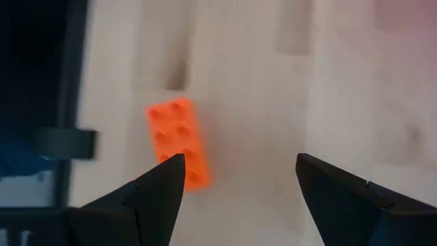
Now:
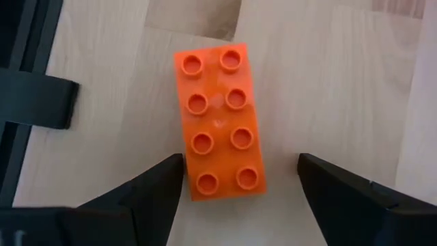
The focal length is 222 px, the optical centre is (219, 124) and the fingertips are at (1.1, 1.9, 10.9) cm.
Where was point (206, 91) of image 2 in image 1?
[164, 129]
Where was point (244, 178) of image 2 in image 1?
[191, 177]
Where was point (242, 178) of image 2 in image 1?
[191, 178]
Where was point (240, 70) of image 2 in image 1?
[182, 114]
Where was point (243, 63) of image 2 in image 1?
[185, 109]
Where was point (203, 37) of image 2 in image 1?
[167, 91]
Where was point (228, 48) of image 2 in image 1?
[174, 102]
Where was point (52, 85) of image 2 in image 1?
[79, 134]
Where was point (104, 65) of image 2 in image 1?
[110, 117]
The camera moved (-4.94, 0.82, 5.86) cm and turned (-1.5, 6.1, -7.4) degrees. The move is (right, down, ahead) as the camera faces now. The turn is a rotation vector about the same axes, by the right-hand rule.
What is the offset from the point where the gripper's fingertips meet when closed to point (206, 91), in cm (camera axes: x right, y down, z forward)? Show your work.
Same point in image 1: (164, 129)
Lens distortion: small
Corrected for the turn = (164, 129) rotated by (1.5, -6.1, 7.4) degrees = (138, 114)
Disparity in x = 138 - 206 = -68 px
Pixels from centre = 138 - 219 = -81 px
Depth = (focal length × move right - pixels from centre × move ahead) / disparity = (222 × (-4.94) - (-81) × 5.86) / (-68) = (-1096.68 - (-474.66)) / (-68) = -622.02 / (-68) = 9.1 cm
Right of the camera = (x - centre x) × depth / focal length = (206 - 219) × 9.1 / 222 = -0.5 cm
Down from the camera = (y - centre y) × depth / focal length = (91 - 124) × 9.1 / 222 = -1.4 cm
From the fingertips = (right, down, depth) - fingertips = (-0.5, -1.4, 9.1) - (1.1, 1.9, 10.9) = (-1.6, -3.3, -1.8) cm
Is that point where the fingertips would close? no
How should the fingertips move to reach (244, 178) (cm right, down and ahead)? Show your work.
Same point in image 1: (191, 177)
Lens distortion: small
Corrected for the turn = (191, 177) rotated by (1.5, -6.1, 7.4) degrees = (160, 166)
Disparity in x = 160 - 244 = -84 px
Pixels from centre = 160 - 219 = -59 px
Depth = (focal length × move right - pixels from centre × move ahead) / disparity = (222 × (-4.94) - (-59) × 5.86) / (-84) = (-1096.68 - (-345.74)) / (-84) = -750.94 / (-84) = 8.9 cm
Right of the camera = (x - centre x) × depth / focal length = (244 - 219) × 8.9 / 222 = 1.0 cm
Down from the camera = (y - centre y) × depth / focal length = (178 - 124) × 8.9 / 222 = 2.2 cm
From the fingertips = (right, down, depth) - fingertips = (1.0, 2.2, 8.9) - (1.1, 1.9, 10.9) = (-0.1, 0.3, -2.0) cm
Is that point where the fingertips would close? yes
